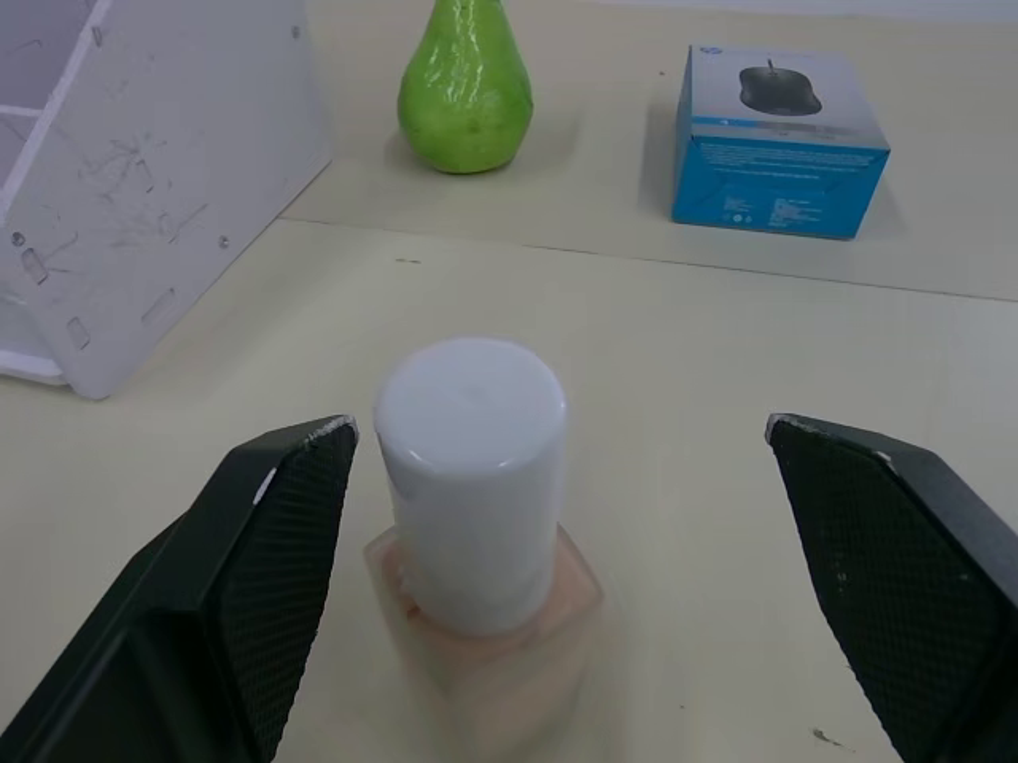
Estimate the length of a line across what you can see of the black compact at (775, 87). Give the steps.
Real size ≈ 3.3 cm
Opposite edges: (742, 87), (812, 87)
Size in pixels = 812 - 742 = 70 px
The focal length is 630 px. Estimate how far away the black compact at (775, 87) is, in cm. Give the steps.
Depth = focal length · real size / size in pixels = 630 · 3.3 / 70 = 29.7 cm
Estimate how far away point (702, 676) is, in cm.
15.1
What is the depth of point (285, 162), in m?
0.299
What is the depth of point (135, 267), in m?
0.222
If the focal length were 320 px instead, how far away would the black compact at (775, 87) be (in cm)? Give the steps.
Depth = focal length · real size / size in pixels = 320 · 3.3 / 70 = 15.1 cm
